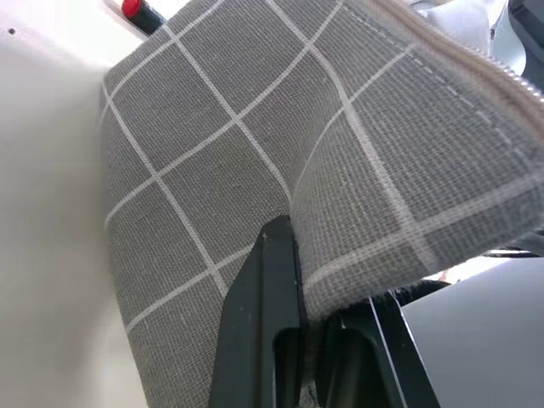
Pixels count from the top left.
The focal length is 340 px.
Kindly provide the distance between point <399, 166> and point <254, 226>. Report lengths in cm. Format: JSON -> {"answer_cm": 4.8}
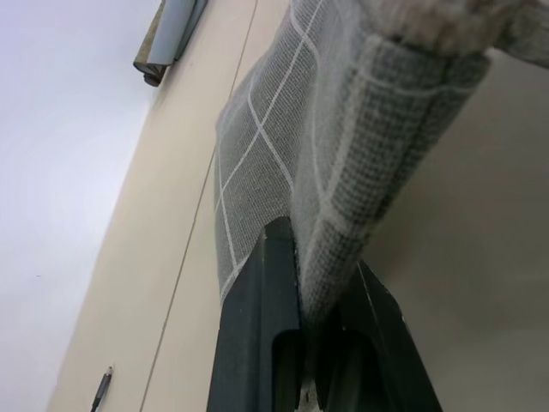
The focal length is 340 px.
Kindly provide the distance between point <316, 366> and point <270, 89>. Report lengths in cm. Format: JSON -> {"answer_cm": 9.6}
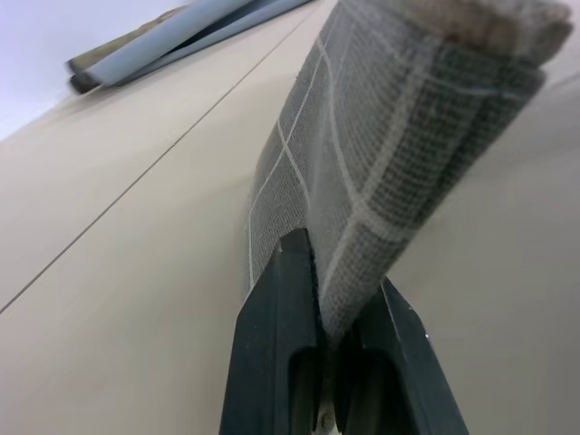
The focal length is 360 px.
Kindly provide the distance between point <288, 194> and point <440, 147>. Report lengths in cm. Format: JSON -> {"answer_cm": 5.7}
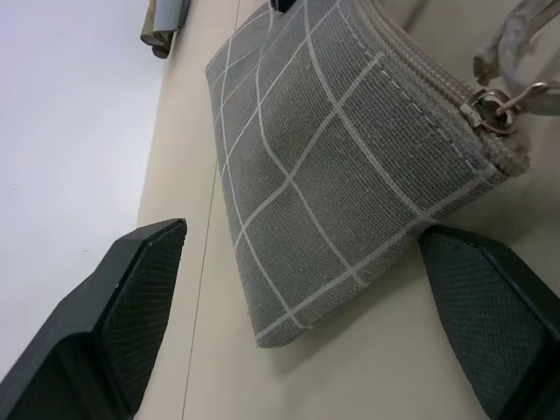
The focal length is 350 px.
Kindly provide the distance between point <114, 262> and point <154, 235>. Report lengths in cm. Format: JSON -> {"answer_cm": 1.2}
